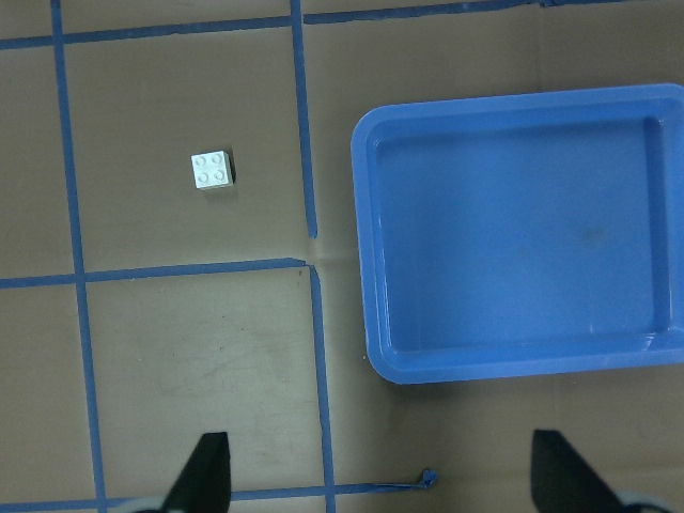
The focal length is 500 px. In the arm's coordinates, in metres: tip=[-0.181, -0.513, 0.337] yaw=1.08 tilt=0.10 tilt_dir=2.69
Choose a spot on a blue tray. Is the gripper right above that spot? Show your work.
Blue tray: at (521, 218)
Where the gripper would land: (362, 316)
Offset right in the picture ≈ 0.161 m
Offset up in the picture ≈ 0.091 m
Picture right, in the arm's axes = (cos(yaw), sin(yaw)) = (cos(1.08), sin(1.08)) = (0.471, 0.882)
Picture up, in the arm's axes = (-sin(yaw), cos(yaw)) = (-0.882, 0.471)
Move = offset right × picture right + offset up × picture up = 0.161 × (0.471, 0.882) + 0.091 × (-0.882, 0.471) = (-0.004, 0.185) m
Goal = tip + move = (-0.181, -0.513) + (-0.004, 0.185) = (-0.185, -0.328) m
Distance to move = √((-0.004)² + 0.185²) = 0.185 m
Lined up (within 0.02 m)? 0.185 ≥ 0.02, so no
